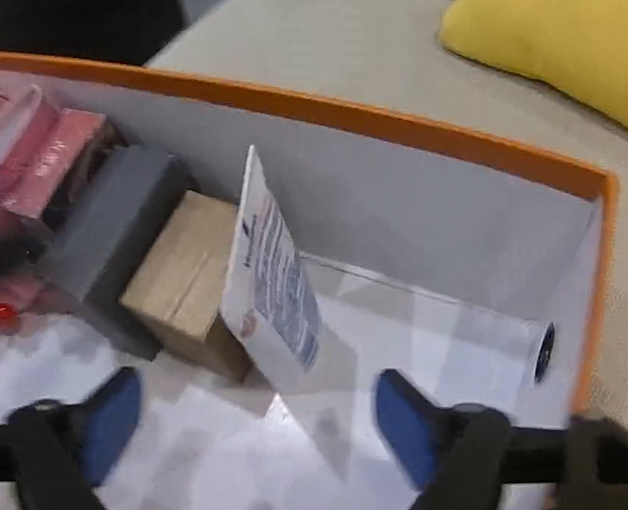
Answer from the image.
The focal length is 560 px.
- The surface at column 591, row 442 from the surface at column 399, row 259, distance (cm)? Answer in JSON.
- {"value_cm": 17.6}
- Quick one: how much further out is the surface at column 450, row 291 than the surface at column 591, row 442 (cm)? Answer in JSON.
- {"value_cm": 17.9}
- How far off is the surface at column 245, row 24 from whoever took this picture (cm)? Answer in JSON.
- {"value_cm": 40.9}
- Depth to the surface at column 399, row 259, please. (Unit: cm) Answer in JSON.
- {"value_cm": 25.4}
